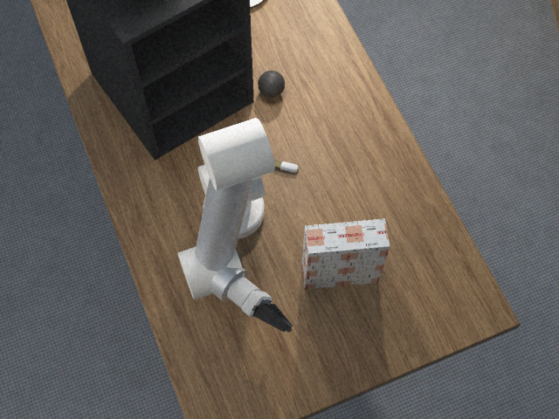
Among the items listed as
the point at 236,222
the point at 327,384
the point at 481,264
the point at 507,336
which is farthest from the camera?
the point at 507,336

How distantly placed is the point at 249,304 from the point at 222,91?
1.993ft

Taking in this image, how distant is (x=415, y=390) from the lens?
101.69 inches

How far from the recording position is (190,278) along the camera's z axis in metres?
1.728

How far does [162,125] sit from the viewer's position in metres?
2.021

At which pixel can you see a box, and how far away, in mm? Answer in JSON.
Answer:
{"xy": [344, 253], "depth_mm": 1687}

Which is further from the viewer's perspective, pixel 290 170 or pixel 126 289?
pixel 126 289

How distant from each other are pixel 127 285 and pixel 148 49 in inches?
45.41

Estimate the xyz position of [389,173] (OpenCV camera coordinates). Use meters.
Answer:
(0.261, -0.086, 1.986)

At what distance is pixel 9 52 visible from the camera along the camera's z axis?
311.5cm

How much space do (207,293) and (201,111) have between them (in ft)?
1.651

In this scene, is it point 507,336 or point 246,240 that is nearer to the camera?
point 246,240

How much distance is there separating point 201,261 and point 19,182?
1.383m

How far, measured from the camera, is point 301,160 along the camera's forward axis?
1.999 metres

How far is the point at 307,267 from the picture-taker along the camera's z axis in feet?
5.699

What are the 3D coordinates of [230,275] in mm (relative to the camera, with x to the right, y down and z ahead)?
(-102, 136, 1729)

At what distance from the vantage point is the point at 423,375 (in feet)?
8.540

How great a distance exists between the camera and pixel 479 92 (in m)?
3.051
